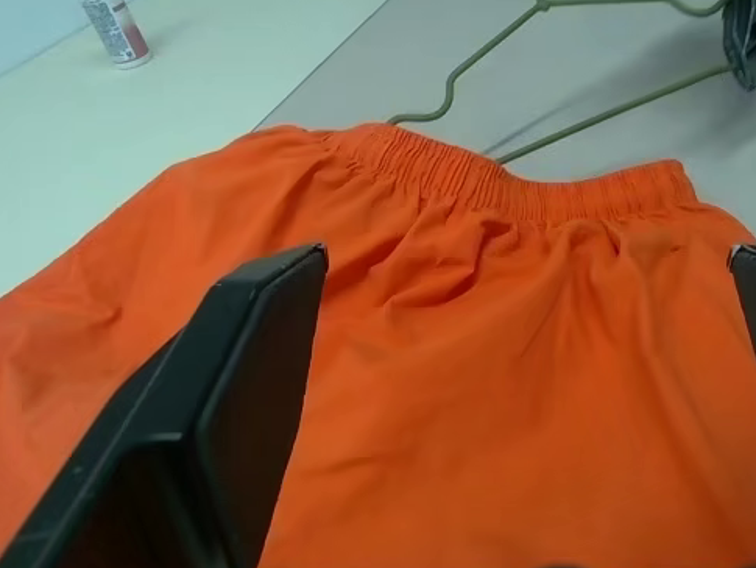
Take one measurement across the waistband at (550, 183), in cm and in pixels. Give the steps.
Physical size ≈ 19.3 cm
Edge pixels: (351, 159), (695, 202)
Apparent size = √((695 − 351)² + (202 − 159)²) = 347 px
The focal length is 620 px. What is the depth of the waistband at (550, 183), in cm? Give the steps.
Distance = focal length × physical size / apparent size = 620 × 19.3 / 347 = 34.5 cm
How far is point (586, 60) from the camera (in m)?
0.504
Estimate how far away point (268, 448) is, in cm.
7.7
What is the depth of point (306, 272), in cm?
9.5
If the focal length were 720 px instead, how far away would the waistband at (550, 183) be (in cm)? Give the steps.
Distance = focal length × physical size / apparent size = 720 × 19.3 / 347 = 40.0 cm
